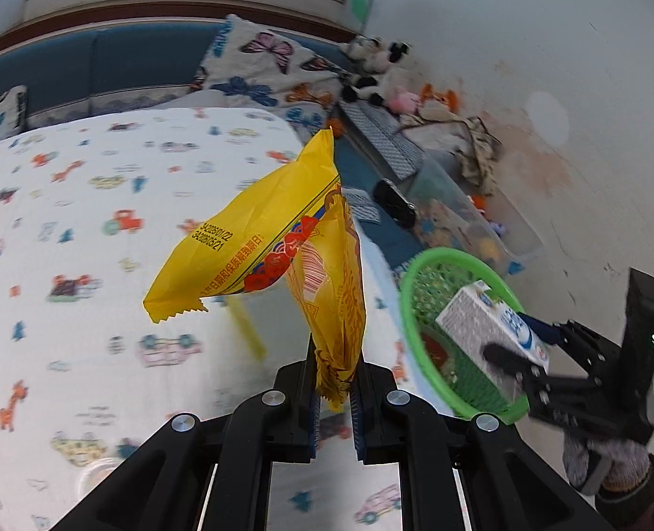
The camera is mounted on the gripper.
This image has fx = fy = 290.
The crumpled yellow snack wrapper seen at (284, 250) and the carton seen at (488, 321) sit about 19 cm from each other.
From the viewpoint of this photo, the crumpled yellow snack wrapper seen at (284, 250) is 9 cm away.
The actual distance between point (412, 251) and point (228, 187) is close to 67 cm.
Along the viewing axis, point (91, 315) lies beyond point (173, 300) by 10 cm.
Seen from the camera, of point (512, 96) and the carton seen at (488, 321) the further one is point (512, 96).
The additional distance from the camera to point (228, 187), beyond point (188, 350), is 12 cm.
